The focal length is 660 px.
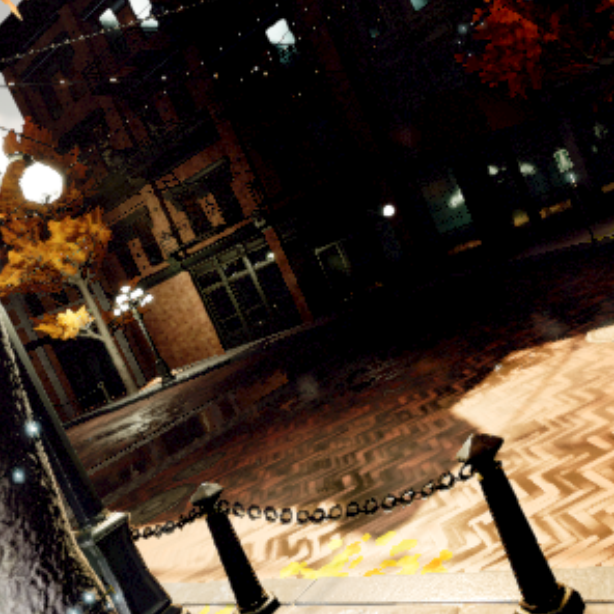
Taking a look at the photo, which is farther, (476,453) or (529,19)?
(529,19)

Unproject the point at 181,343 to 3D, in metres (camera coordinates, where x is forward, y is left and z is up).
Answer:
(28.41, 4.80, -1.44)

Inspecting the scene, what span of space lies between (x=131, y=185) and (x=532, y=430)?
24.4 metres

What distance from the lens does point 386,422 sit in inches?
294

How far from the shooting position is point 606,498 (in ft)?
12.1

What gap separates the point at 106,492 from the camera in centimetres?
1078

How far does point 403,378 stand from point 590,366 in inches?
136

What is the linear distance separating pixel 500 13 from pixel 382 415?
7.53 m

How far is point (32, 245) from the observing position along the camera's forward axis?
24469 mm

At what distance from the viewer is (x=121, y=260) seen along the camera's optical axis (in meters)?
29.5

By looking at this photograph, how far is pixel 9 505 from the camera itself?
3016 mm

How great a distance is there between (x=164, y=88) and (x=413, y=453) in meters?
21.3

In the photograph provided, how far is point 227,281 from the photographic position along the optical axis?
2540cm

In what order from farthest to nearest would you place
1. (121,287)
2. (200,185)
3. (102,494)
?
(121,287) → (200,185) → (102,494)

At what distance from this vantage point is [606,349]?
6.29 m

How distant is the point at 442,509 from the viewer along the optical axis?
462 cm

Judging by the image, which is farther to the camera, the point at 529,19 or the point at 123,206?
the point at 123,206

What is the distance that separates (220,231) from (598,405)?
2055cm

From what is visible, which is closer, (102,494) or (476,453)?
(476,453)

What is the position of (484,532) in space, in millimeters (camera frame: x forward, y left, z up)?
(4027, -1117, -1400)

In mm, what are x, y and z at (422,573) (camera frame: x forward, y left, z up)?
(3908, -702, -1577)

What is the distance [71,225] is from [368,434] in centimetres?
1954

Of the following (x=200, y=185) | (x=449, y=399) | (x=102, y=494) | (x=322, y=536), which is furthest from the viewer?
(x=200, y=185)
